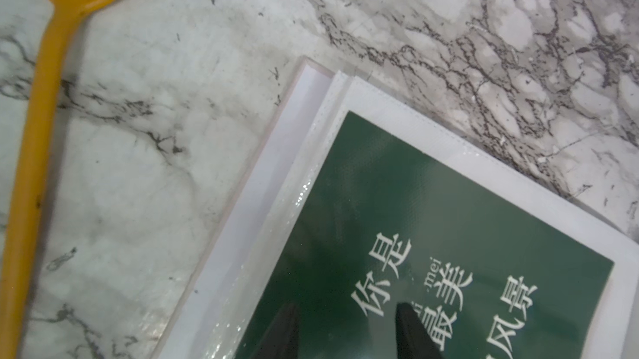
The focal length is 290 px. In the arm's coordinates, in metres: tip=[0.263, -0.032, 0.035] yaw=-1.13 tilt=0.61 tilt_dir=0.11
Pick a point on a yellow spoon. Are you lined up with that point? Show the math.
Yellow spoon: at (52, 68)
Where the gripper would land if lowered vertically: (333, 299)
Offset right in the picture ≈ -0.098 m
Offset up in the picture ≈ 0.080 m
Picture right, in the arm's axes = (cos(yaw), sin(yaw)) = (cos(-1.13), sin(-1.13)) = (0.427, -0.904)
Picture up, in the arm's axes = (-sin(yaw), cos(yaw)) = (0.904, 0.427)
Move = offset right · picture right + offset up · picture up = -0.098 · (0.427, -0.904) + 0.080 · (0.904, 0.427) = (0.030, 0.123) m
New position = tip + move = (0.263, -0.032) + (0.030, 0.123) = (0.293, 0.091) m
Distance to move = √(0.030² + 0.123²) = 0.127 m
Lined up (within 0.02 m)? 0.127 ≥ 0.02, so no
